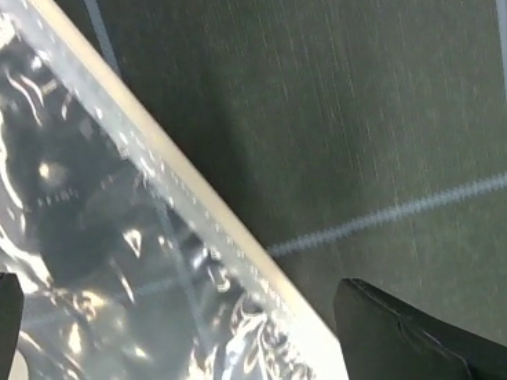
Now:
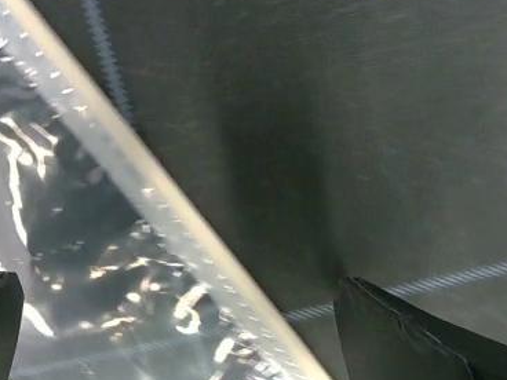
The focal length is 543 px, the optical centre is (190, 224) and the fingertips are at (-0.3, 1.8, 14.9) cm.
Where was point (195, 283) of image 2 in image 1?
[184, 224]
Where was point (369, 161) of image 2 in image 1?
[338, 99]
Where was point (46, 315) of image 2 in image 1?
[38, 266]
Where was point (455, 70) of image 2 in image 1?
[409, 11]
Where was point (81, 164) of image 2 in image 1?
[71, 113]
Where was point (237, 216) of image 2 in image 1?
[221, 156]
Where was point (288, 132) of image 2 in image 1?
[265, 76]
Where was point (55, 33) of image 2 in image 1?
out of view
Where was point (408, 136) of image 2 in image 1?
[371, 74]
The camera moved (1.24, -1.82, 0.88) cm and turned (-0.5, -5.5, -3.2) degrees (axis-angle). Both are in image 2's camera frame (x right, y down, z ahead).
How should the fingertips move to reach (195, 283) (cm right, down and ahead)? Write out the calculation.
Match in image 1: (184, 224)
Lens distortion: small
Without the rotation = (184, 224) rotated by (0.5, 5.5, 3.2) degrees = (236, 220)
Disparity in y = 220 - 283 = -63 px
Pixels from centre = 220 - 224 = -4 px
Depth = (focal length · move down - pixels from centre · move ahead) / disparity = (543 · (-1.82) - (-4) · 0.88) / (-63) = (-988.26 - (-3.52)) / (-63) = -984.74 / (-63) = 15.6 cm
Right of the camera = (x - centre x) · depth / focal length = (195 - 190) · 15.6 / 543 = 0.1 cm
Down from the camera = (y - centre y) · depth / focal length = (283 - 224) · 15.6 / 543 = 1.7 cm
Offset = (right, down, depth) - fingertips = (0.1, 1.7, 15.6) - (-0.3, 1.8, 14.9) = (0.4, -0.1, 0.7) cm
Between the fingers? maybe
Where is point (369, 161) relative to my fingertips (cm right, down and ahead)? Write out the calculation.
Match in image 1: (338, 99)
Lens distortion: small
Without the rotation = (338, 99) rotated by (0.5, 5.5, 3.2) degrees = (403, 100)
Disparity in y = 100 - 161 = -61 px
Pixels from centre = 100 - 224 = -124 px
Depth = (focal length · move down - pixels from centre · move ahead) / disparity = (543 · (-1.82) - (-124) · 0.88) / (-61) = (-988.26 - (-109.12)) / (-61) = -879.14 / (-61) = 14.4 cm
Right of the camera = (x - centre x) · depth / focal length = (369 - 190) · 14.4 / 543 = 4.7 cm
Down from the camera = (y - centre y) · depth / focal length = (161 - 224) · 14.4 / 543 = -1.7 cm
Offset = (right, down, depth) - fingertips = (4.7, -1.7, 14.4) - (-0.3, 1.8, 14.9) = (5.0, -3.5, -0.5) cm
Between the fingers? no
